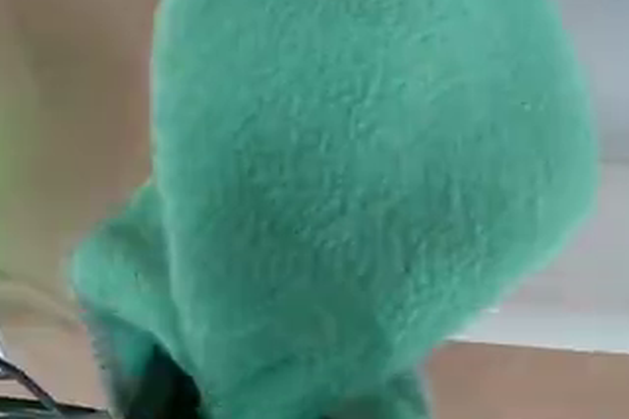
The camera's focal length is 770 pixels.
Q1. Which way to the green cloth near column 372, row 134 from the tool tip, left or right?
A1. Right

